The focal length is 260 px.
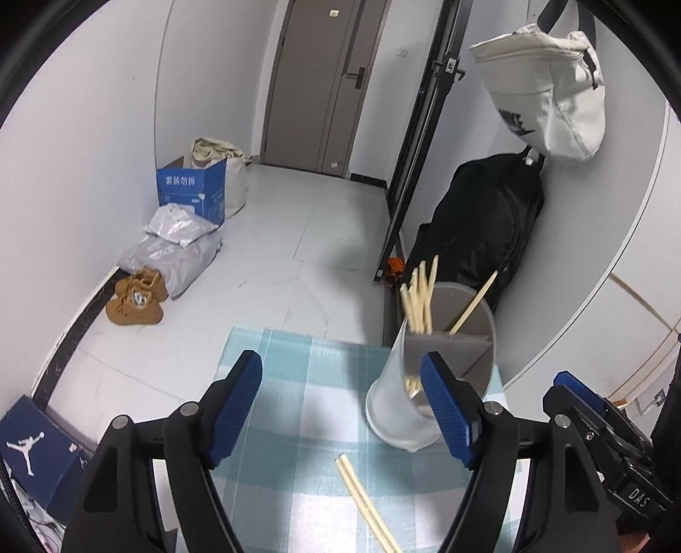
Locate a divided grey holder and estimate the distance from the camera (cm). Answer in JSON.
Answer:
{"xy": [392, 397], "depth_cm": 24.2}

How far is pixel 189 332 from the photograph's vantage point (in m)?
0.80

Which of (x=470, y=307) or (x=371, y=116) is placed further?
(x=371, y=116)

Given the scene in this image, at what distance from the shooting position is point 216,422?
2.58 inches

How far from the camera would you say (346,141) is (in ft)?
6.92

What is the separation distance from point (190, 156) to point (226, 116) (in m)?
0.55

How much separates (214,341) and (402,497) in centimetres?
76.5

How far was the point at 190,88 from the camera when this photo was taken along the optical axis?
0.90 meters

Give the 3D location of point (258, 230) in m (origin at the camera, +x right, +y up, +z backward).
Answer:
(-0.445, 0.333, -1.371)

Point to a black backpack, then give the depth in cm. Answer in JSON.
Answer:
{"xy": [480, 231], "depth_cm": 40.5}

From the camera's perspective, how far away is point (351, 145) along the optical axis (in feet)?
6.98

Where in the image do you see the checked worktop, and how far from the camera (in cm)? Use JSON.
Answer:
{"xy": [298, 425], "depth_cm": 28.4}

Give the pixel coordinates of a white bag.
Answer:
[549,89]

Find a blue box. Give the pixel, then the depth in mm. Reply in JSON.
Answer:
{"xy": [192, 191], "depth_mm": 1007}

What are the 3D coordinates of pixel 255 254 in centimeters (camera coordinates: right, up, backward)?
(-40.3, 17.3, -119.8)

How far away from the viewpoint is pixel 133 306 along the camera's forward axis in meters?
0.70

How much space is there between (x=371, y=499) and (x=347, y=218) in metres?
1.62

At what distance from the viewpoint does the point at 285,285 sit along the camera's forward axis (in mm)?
1090

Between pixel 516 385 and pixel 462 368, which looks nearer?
pixel 462 368

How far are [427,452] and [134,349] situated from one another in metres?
0.91

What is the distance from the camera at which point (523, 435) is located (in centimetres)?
6.0

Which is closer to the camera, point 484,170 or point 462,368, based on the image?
point 462,368
